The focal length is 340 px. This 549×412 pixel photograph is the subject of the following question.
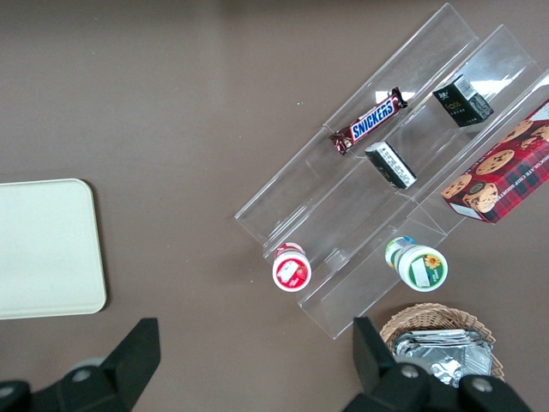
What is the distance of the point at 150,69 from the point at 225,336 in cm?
49.9

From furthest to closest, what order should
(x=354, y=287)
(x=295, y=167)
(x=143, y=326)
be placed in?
1. (x=295, y=167)
2. (x=354, y=287)
3. (x=143, y=326)

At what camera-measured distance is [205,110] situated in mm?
599

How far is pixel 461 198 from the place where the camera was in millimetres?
409

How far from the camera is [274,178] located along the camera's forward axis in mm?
607

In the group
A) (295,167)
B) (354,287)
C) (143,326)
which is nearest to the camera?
(143,326)

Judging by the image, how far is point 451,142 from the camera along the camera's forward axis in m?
0.59

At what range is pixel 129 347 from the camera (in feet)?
0.38

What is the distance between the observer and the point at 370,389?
0.355 feet

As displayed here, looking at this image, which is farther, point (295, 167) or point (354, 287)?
point (295, 167)

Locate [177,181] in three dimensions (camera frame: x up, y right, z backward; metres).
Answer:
(0.039, -0.183, -0.612)

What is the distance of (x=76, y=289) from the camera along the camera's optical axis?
2.081 feet

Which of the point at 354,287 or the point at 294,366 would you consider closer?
the point at 354,287

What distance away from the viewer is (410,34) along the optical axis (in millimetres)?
584

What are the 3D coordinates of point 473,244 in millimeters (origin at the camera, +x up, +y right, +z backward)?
(-73, 346, -613)

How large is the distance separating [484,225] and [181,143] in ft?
1.82

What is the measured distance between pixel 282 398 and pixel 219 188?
41.7cm

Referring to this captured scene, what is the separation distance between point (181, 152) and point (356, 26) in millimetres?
372

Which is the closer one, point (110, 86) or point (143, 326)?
point (143, 326)

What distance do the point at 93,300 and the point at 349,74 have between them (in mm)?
618

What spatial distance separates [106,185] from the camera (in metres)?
0.61

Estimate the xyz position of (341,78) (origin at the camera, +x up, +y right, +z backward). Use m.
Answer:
(0.217, 0.108, -0.592)

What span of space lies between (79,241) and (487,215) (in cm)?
64.5
